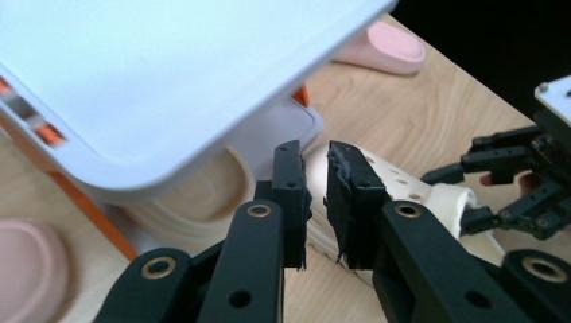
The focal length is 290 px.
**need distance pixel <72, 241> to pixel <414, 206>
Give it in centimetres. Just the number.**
25.6

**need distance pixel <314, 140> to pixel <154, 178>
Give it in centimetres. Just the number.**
25.9

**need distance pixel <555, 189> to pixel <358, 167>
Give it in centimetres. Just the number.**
23.0

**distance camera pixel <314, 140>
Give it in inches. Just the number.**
13.4

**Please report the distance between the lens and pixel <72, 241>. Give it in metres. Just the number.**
0.226

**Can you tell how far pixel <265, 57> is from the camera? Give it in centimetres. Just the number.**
13.8

